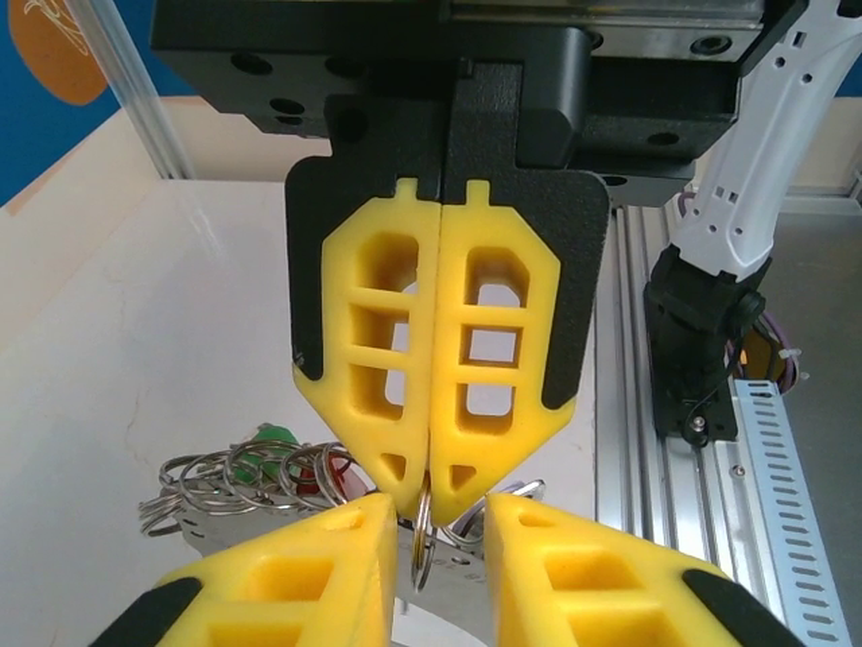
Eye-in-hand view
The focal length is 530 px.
- State the distance between the gripper fingertips and the perforated aluminium rail at (810, 596). Tell me briefly.
- About 44.2 cm.
